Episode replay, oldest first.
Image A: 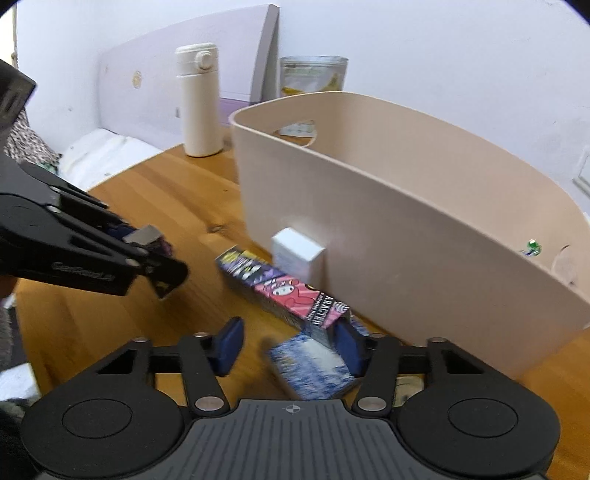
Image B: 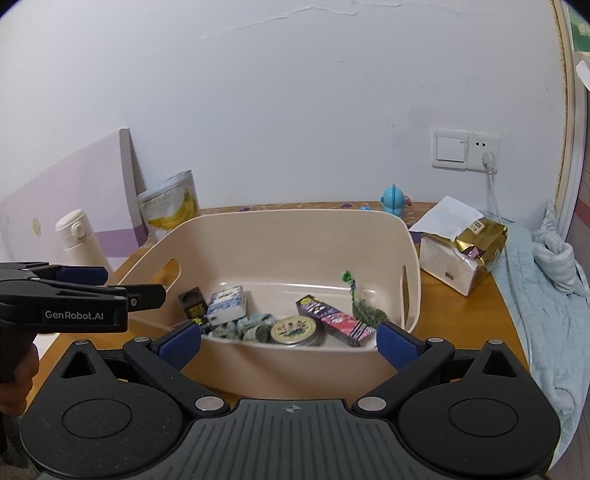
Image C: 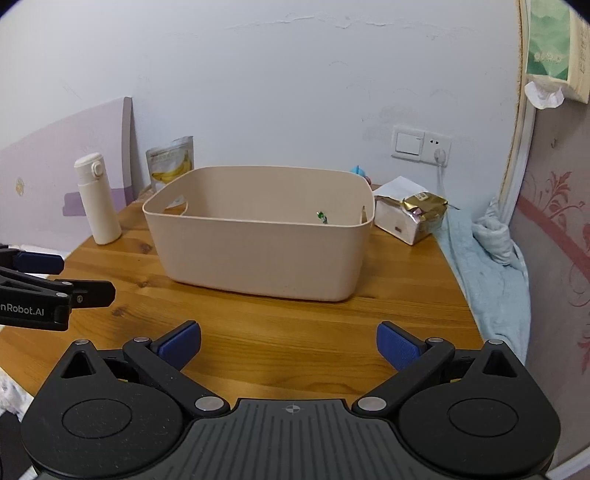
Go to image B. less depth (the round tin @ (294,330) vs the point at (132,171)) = round tin @ (294,330)
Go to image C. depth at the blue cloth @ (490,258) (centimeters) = 56.8
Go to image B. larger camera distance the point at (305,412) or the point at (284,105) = point at (284,105)
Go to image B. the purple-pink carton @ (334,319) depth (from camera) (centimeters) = 29.3
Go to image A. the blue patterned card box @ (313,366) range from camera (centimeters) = 15.8
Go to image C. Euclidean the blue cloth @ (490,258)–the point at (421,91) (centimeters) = 47.3
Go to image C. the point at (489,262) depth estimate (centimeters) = 55.1
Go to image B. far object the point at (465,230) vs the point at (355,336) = point at (465,230)
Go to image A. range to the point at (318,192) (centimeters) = 15.3
